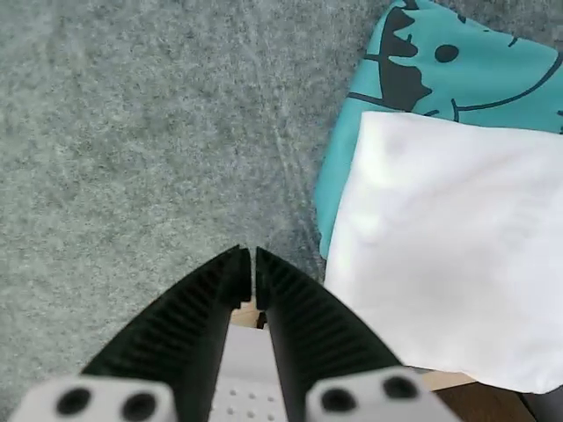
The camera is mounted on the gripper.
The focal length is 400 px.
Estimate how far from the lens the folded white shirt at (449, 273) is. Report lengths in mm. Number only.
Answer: 212
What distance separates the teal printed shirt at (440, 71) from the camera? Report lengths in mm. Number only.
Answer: 194
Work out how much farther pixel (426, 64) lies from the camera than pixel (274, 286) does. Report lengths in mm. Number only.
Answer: 76
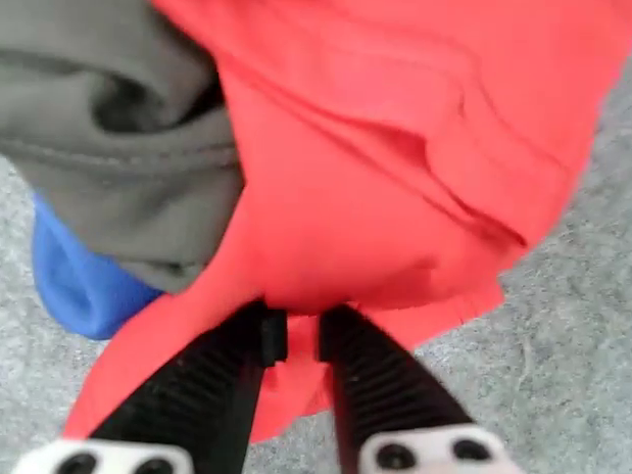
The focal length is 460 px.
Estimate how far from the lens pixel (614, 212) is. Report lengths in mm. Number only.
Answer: 170
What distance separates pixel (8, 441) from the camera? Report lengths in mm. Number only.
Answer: 192
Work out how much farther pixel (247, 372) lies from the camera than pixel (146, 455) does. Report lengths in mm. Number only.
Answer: 29
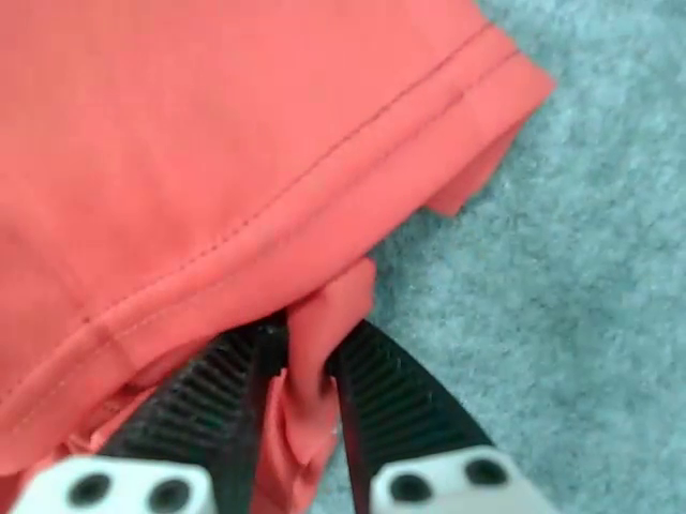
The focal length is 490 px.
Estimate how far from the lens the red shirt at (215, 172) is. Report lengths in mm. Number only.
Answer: 105
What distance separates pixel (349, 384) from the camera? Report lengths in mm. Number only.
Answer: 102
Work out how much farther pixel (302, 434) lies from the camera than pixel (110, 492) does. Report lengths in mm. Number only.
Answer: 54
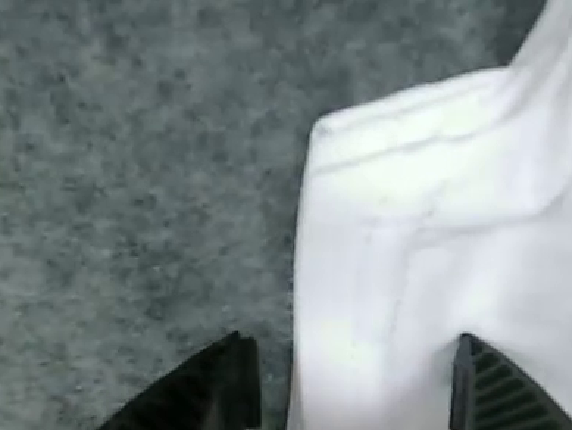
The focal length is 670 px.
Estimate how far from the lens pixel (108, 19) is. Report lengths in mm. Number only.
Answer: 99
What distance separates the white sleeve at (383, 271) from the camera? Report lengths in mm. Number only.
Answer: 111
